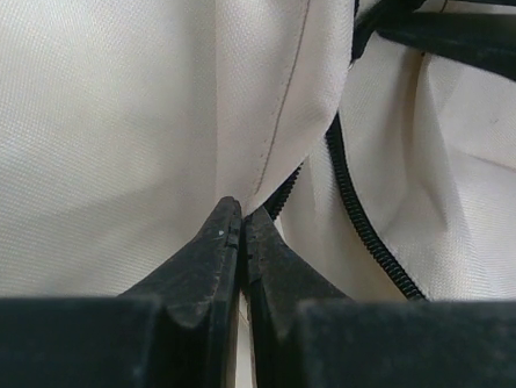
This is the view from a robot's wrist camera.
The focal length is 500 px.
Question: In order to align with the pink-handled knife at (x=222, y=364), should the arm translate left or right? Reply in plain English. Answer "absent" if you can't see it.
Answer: absent

